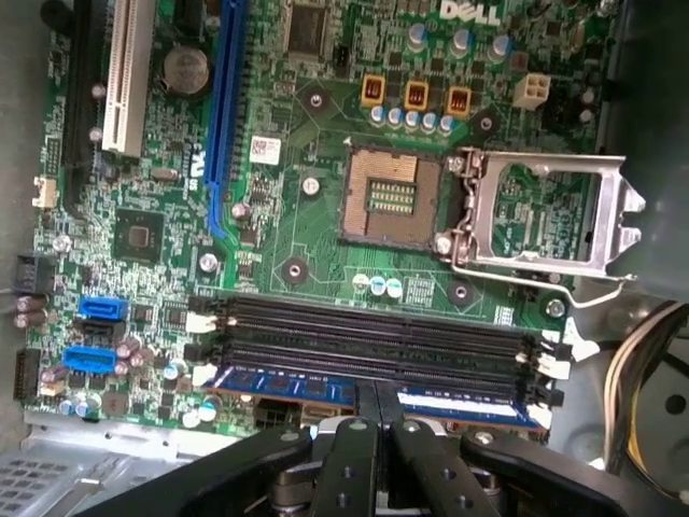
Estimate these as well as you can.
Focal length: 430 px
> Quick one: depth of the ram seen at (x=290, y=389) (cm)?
About 17.4 centimetres from the camera.
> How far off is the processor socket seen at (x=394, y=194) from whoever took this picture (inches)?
I'd say 7.4 inches.
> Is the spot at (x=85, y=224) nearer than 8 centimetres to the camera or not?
no
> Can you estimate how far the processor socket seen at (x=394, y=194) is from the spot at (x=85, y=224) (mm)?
Straight line: 140 millimetres.
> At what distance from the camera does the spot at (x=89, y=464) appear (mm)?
Roughly 195 millimetres from the viewpoint.
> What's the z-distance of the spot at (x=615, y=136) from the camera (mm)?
I'd estimate 188 millimetres.
